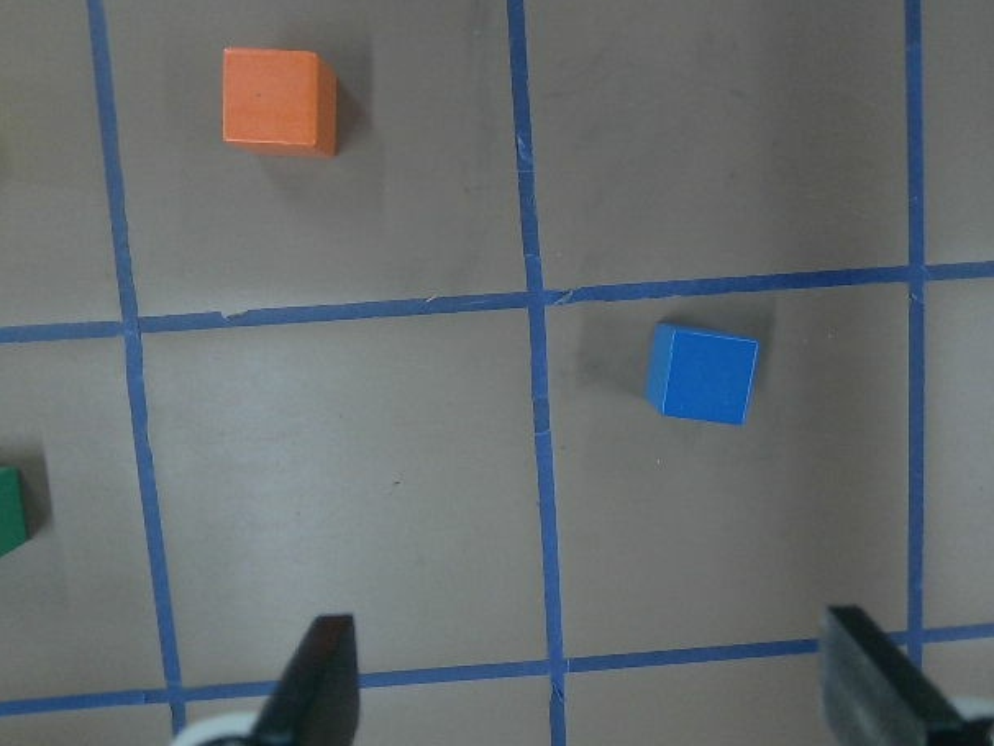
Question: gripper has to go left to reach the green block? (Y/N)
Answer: Y.

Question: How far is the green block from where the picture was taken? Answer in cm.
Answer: Somewhere near 45.4 cm.

